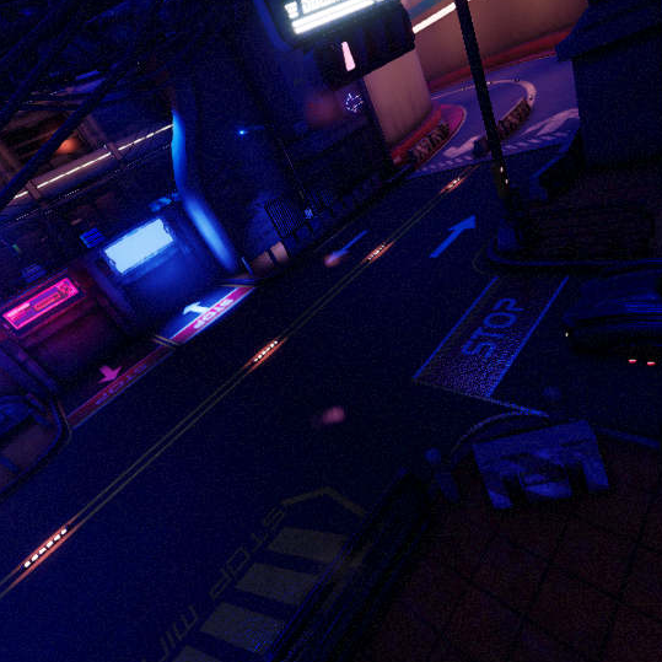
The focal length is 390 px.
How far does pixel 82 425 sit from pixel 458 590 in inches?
585

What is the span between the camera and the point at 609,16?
10505mm

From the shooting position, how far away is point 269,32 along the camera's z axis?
19.0ft

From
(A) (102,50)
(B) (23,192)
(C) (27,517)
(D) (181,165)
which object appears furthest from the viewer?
(B) (23,192)

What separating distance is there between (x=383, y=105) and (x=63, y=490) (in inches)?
1028

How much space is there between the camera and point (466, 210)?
15.4 meters

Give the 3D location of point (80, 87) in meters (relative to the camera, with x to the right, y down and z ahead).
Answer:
(-14.49, -14.09, 22.64)

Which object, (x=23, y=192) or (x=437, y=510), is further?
(x=23, y=192)

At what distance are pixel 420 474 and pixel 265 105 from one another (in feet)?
72.0

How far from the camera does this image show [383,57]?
7.00 meters

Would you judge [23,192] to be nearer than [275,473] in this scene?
No

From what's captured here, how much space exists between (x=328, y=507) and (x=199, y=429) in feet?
17.9

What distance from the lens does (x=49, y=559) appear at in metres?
9.42

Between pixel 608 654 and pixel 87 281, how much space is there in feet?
72.8

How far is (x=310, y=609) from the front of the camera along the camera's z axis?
438 centimetres

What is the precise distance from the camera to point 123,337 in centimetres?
2132

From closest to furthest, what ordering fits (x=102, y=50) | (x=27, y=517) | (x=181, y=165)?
(x=27, y=517) → (x=102, y=50) → (x=181, y=165)

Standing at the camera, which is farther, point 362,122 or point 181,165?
point 362,122

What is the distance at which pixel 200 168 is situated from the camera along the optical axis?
20.5 m

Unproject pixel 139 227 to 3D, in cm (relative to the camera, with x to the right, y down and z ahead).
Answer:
(-979, -529, 2006)

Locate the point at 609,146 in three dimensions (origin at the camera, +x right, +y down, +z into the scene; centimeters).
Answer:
(881, -583, 1231)

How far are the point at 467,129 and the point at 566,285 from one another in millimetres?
22406

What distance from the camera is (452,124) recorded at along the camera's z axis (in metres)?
30.0
